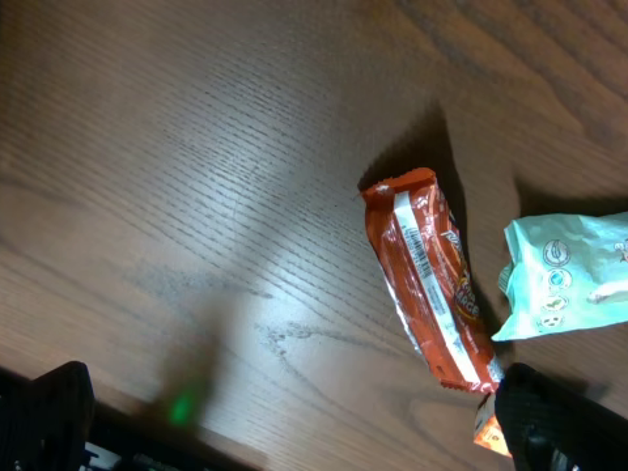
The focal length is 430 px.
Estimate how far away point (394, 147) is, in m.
0.243
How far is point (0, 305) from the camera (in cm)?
34.7
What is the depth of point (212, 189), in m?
0.270
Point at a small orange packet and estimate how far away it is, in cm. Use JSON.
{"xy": [410, 221], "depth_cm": 23.2}
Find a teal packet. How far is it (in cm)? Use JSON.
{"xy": [607, 270], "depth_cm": 21.4}
